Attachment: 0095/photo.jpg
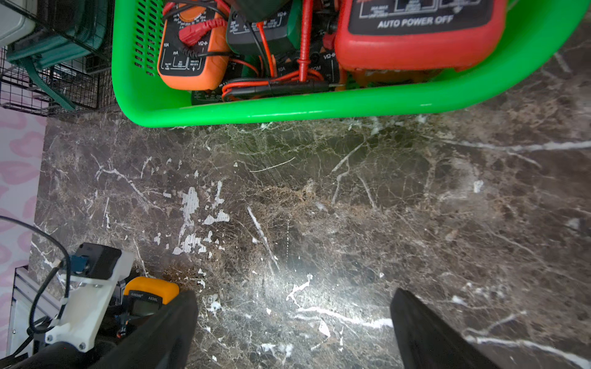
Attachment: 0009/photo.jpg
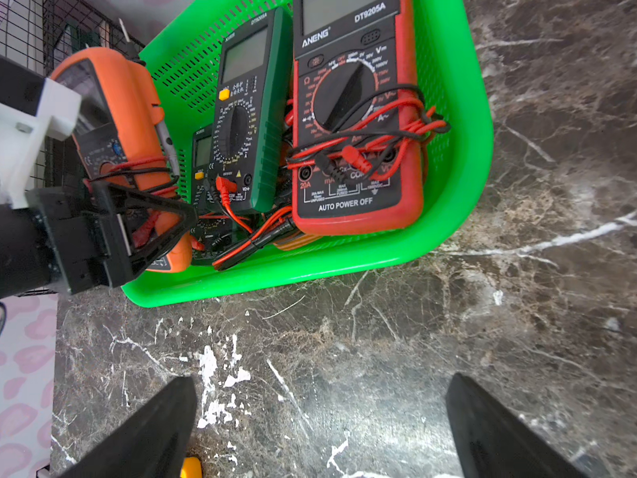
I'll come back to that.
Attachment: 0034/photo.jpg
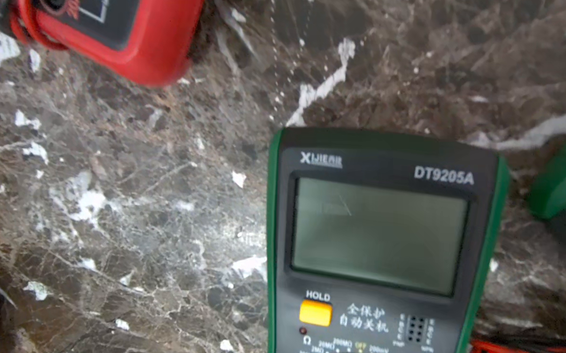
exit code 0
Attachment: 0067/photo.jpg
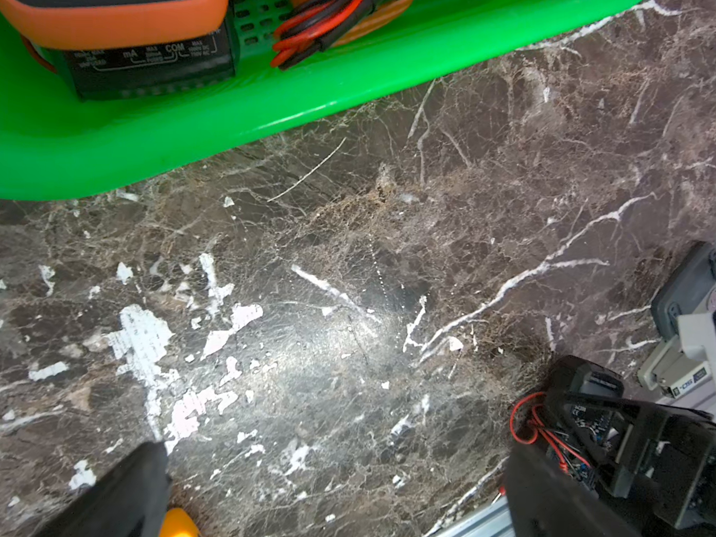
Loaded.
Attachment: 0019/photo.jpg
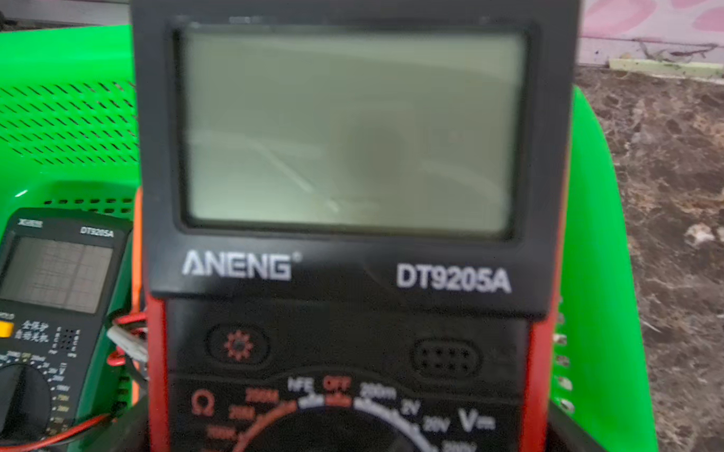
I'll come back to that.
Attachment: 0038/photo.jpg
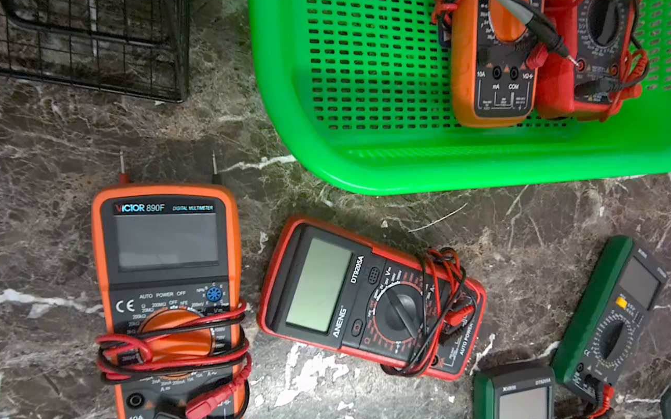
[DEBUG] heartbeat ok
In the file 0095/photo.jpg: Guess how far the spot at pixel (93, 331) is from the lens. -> around 8.4 inches
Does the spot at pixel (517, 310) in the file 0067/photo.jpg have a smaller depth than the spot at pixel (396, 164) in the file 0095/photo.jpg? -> no
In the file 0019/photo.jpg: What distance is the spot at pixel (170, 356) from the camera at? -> around 2.4 inches
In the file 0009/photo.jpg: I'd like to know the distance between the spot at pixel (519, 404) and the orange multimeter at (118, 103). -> around 15.0 inches
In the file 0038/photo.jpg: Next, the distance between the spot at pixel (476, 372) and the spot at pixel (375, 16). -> around 12.6 inches
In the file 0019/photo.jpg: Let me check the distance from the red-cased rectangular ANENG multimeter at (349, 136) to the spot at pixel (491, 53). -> around 1.0 inches
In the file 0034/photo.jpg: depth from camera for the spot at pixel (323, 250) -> around 4.7 inches
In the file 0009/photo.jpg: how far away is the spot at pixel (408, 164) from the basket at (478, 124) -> around 1.6 inches
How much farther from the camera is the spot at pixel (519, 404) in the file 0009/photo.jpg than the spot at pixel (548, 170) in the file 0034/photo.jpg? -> 4.0 inches
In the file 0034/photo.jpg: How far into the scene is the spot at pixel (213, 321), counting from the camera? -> around 7.1 inches
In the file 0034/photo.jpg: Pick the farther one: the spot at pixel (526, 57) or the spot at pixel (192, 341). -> the spot at pixel (192, 341)
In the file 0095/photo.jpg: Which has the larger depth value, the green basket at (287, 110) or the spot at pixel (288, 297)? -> the spot at pixel (288, 297)
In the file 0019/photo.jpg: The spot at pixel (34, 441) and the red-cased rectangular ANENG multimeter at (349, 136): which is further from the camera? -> the spot at pixel (34, 441)
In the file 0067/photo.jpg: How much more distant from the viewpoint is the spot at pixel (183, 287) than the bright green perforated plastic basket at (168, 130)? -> around 4.0 inches
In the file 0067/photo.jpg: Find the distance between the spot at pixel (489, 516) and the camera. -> around 15.2 inches
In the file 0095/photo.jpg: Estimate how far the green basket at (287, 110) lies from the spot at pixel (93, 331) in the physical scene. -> around 11.2 inches
